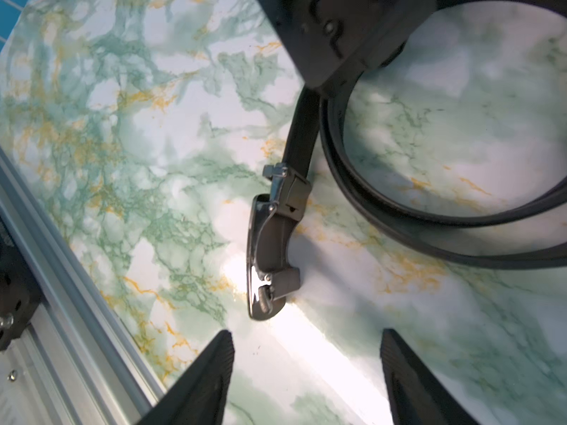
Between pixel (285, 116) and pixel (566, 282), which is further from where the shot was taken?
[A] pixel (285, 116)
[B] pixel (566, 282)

A

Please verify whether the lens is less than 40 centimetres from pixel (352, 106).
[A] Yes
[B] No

A

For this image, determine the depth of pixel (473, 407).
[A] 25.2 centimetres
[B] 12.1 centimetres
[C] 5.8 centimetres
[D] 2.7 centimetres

B

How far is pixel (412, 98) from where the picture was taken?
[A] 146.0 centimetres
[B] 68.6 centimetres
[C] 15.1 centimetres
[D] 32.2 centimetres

C

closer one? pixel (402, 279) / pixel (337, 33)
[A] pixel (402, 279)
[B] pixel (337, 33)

B

